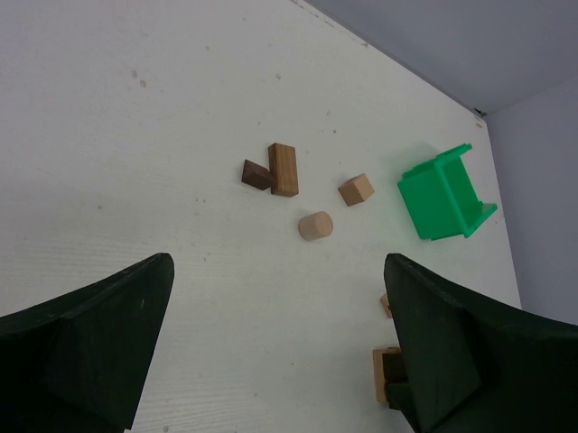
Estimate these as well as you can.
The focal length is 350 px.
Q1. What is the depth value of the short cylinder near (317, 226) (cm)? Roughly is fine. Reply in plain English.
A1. I'd estimate 40 cm.

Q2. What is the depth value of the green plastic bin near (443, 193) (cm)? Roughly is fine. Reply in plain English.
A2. I'd estimate 51 cm.

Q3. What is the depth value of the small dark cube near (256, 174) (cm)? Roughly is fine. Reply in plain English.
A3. I'd estimate 37 cm.

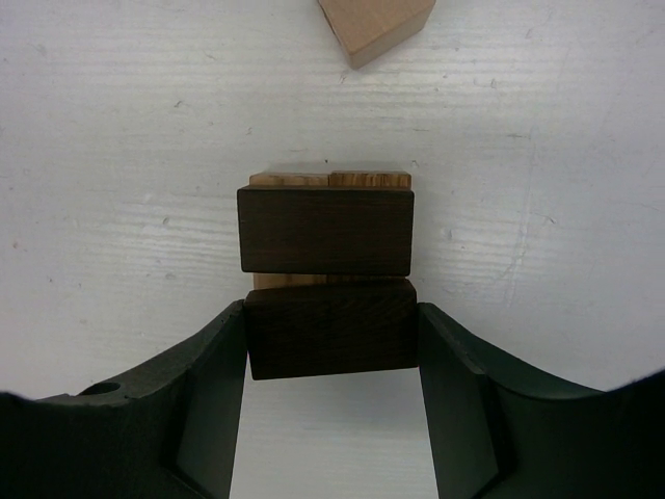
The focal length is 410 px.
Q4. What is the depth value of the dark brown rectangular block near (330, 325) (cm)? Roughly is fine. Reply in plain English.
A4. I'd estimate 14 cm.

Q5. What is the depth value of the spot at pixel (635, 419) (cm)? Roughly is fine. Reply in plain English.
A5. I'd estimate 4 cm.

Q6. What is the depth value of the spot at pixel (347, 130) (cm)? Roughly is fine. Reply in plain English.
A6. I'd estimate 16 cm.

